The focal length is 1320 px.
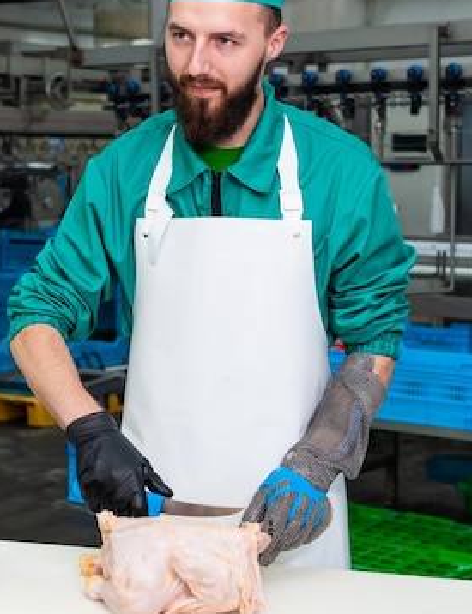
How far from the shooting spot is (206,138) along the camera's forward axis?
99.5 inches

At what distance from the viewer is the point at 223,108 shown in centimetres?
246

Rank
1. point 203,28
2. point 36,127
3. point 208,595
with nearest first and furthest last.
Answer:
point 208,595 → point 203,28 → point 36,127

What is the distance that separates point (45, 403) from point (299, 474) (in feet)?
1.77

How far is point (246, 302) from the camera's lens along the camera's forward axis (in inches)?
101

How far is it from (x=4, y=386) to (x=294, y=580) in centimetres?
688

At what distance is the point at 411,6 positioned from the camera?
1162cm

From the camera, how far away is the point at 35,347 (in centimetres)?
244

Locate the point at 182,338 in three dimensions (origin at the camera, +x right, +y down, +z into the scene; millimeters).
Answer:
(-105, 63, 2608)

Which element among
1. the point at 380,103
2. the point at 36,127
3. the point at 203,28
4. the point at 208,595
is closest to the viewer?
the point at 208,595

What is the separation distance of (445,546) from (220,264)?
3.10 m

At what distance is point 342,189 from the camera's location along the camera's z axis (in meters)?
2.58

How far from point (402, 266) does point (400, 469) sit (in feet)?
17.1

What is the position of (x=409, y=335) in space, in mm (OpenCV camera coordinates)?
(860, 142, 6590)

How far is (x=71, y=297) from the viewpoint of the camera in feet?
8.46

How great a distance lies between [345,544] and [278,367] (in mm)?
451

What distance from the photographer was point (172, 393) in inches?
104

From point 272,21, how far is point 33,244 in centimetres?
752

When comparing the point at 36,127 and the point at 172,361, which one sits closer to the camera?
the point at 172,361

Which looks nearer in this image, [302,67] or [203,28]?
[203,28]

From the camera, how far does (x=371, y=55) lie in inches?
257

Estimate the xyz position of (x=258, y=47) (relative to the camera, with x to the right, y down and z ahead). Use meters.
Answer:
(0.04, -0.48, 2.47)
